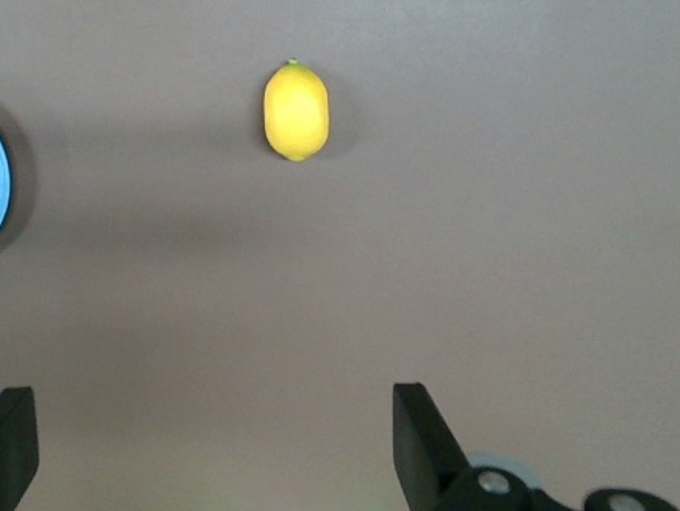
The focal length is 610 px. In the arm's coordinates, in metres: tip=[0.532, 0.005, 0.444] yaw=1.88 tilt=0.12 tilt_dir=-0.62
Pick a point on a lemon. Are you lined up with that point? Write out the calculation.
Lemon: at (295, 99)
Spot straight below the gripper: (283, 153)
Offset right in the image ~ 0.011 m
Offset up in the image ~ 0.051 m
Image right, in the arm's axes = (cos(yaw), sin(yaw)) = (cos(1.88), sin(1.88)) = (-0.304, 0.953)
Image up, in the arm's axes = (-sin(yaw), cos(yaw)) = (-0.953, -0.304)
Move = offset right * image right + offset up * image up = 0.011 * (-0.304, 0.953) + 0.051 * (-0.953, -0.304) = (-0.052, -0.005) m
New position = tip + move = (0.532, 0.005) + (-0.052, -0.005) = (0.480, 0.000) m
Distance to move = sqrt((-0.052)**2 + (-0.005)**2) = 0.052 m
Lined up (within 0.02 m)? 0.052 >= 0.02, so no
